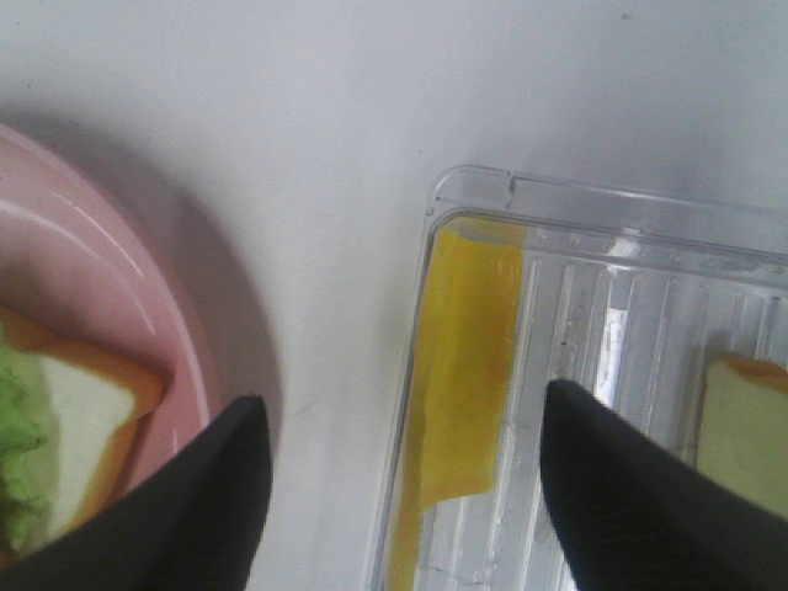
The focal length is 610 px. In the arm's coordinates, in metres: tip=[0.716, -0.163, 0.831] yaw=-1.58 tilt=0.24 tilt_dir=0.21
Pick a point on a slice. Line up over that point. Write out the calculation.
Slice: pixel (743, 442)
Where the gripper would land: (403, 333)
Error right in the image ~ 0.098 m
Error up in the image ~ -0.024 m
Image right, in the arm's axes = (cos(yaw), sin(yaw)) = (cos(-1.58), sin(-1.58)) = (-0.009, -1.000)
Image up, in the arm's axes = (-sin(yaw), cos(yaw)) = (1.000, -0.009)
Move = error right * image right + error up * image up = 0.098 * (-0.009, -1.000) + (-0.024) * (1.000, -0.009) = (-0.025, -0.098) m
New position = tip + move = (0.716, -0.163) + (-0.025, -0.098) = (0.691, -0.261) m
Distance to move = sqrt((-0.025)**2 + (-0.098)**2) = 0.101 m
Already lined up (within 0.02 m)? 0.101 >= 0.02, so no
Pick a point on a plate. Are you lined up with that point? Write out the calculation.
Plate: pixel (80, 271)
Where the gripper would land: (403, 333)
Error right in the image ~ -0.104 m
Error up in the image ~ 0.021 m
Image right, in the arm's axes = (cos(yaw), sin(yaw)) = (cos(-1.58), sin(-1.58)) = (-0.009, -1.000)
Image up, in the arm's axes = (-sin(yaw), cos(yaw)) = (1.000, -0.009)
Move = error right * image right + error up * image up = -0.104 * (-0.009, -1.000) + 0.021 * (1.000, -0.009) = (0.022, 0.104) m
New position = tip + move = (0.716, -0.163) + (0.022, 0.104) = (0.738, -0.059) m
Distance to move = sqrt(0.022**2 + 0.104**2) = 0.106 m
Lined up (within 0.02 m)? 0.106 >= 0.02, so no
